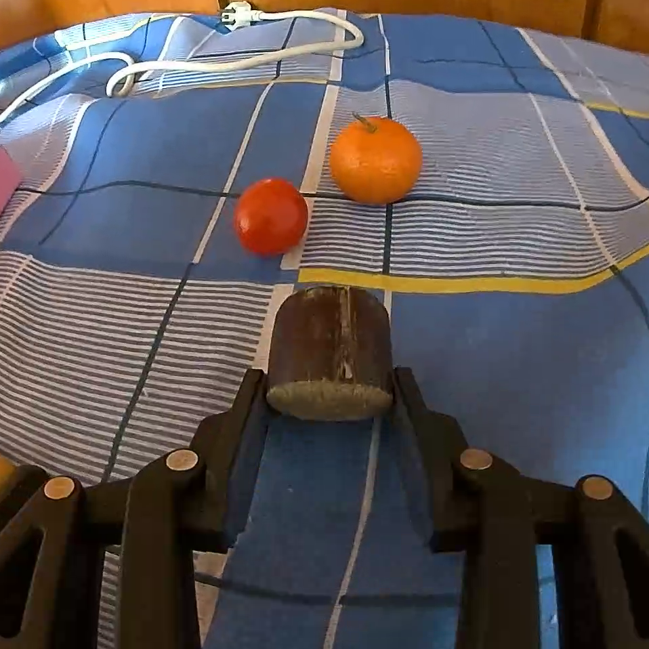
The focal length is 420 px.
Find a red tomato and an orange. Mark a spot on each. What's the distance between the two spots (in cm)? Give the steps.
Red tomato: pixel (269, 214), depth ≈ 15.4 cm
Orange: pixel (375, 158), depth ≈ 16.2 cm
Offset in the image plane ≈ 4.7 cm
Depth offset = 16.2 - 15.4 = 0.8 cm
Total distance = √(offset in the image plane² + depth offset²) = √(4.7² + 0.8²) = 4.8 cm
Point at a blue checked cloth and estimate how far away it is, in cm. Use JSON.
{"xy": [620, 275], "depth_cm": 13.4}
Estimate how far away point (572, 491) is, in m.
0.067
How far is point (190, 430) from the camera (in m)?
0.117
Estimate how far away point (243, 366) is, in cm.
13.2
